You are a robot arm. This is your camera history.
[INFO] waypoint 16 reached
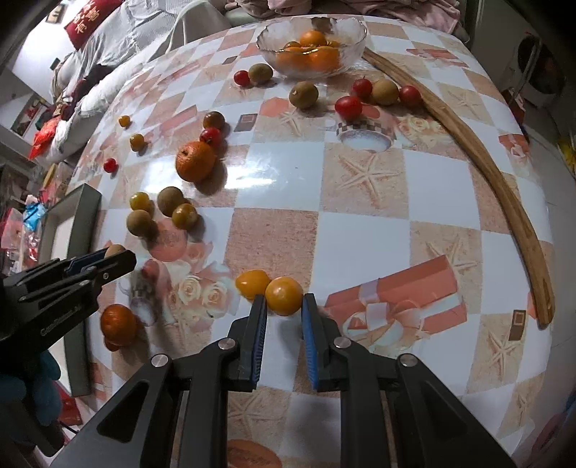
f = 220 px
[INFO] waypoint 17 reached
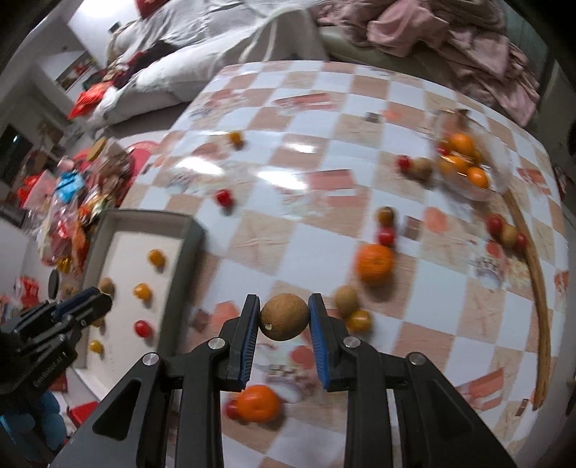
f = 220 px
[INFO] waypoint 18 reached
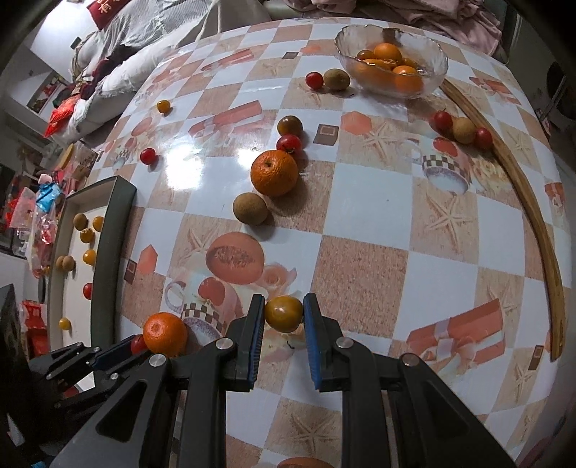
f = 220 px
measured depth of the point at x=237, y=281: 6.6 inches
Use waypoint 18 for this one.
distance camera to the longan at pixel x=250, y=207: 6.2 inches
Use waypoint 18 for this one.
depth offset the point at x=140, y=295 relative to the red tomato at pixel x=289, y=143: 1.0 inches
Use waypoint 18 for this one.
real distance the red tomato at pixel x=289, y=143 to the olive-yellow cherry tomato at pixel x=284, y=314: 5.1 inches
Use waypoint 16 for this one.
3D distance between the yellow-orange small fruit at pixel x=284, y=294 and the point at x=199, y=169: 4.9 inches
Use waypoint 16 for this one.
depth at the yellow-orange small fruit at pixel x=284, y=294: 4.4 inches
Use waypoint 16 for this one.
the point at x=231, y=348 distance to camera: 2.8 inches
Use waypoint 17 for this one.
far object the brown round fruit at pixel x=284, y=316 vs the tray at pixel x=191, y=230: the tray
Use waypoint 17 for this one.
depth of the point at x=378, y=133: 9.8 inches
